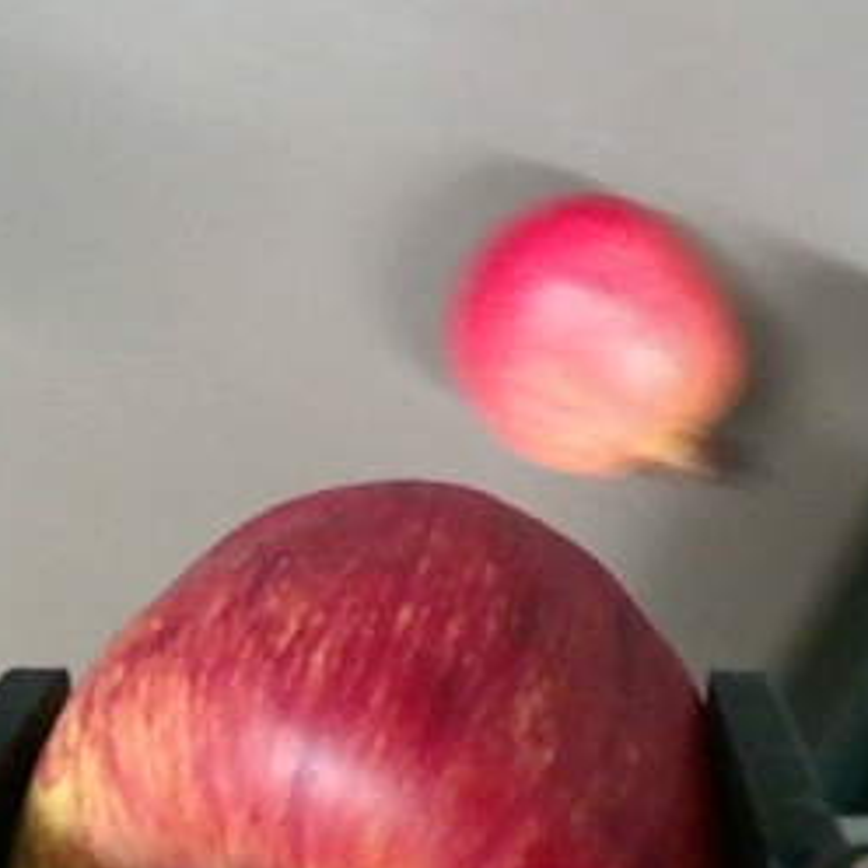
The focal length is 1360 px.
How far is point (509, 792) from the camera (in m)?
0.113
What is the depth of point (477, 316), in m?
0.370
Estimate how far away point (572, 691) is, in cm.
12.1
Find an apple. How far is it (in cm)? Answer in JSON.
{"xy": [369, 813], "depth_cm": 11.1}
